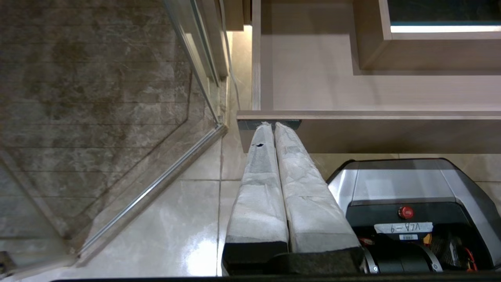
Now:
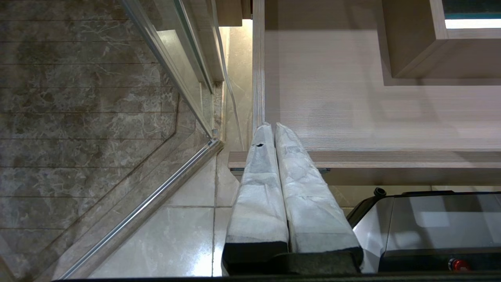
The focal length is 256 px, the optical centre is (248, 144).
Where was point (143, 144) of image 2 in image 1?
[160, 128]
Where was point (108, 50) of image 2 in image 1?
[129, 50]
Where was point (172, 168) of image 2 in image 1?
[185, 148]
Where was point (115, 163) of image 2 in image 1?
[137, 144]
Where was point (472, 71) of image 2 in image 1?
[421, 66]
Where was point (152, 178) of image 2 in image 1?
[168, 156]
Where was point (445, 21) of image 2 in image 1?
[391, 27]
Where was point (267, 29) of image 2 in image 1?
[262, 34]
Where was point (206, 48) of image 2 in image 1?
[215, 49]
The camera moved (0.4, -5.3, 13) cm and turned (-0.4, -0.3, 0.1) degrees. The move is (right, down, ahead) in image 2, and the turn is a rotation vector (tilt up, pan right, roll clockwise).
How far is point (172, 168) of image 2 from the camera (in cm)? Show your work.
In image 1: (185, 148)
Lens distortion: small
Without the rotation = (185, 148) rotated by (0.4, 0.3, -0.1) degrees = (186, 146)
Shift in y = 146 - 168 = -22 px
Pixels from centre = 146 - 144 = 2 px
Depth = (focal length * move down - pixels from centre * move ahead) / shift = (256 * (-5.3) - 2 * 13) / (-22) = (-1356.8 - 26) / (-22) = -1382.8 / (-22) = 62.9 cm
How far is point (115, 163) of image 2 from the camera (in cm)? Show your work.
In image 1: (137, 144)
Lens distortion: small
Without the rotation = (137, 144) rotated by (0.4, 0.3, -0.1) degrees = (139, 142)
Shift in x = 139 - 115 = 24 px
Pixels from centre = 139 - 248 = -109 px
Depth = (focal length * move right - pixels from centre * move ahead) / shift = (256 * 0.4 - (-109) * 13) / 24 = (102.4 - (-1417)) / 24 = 1519.4 / 24 = 63.3 cm
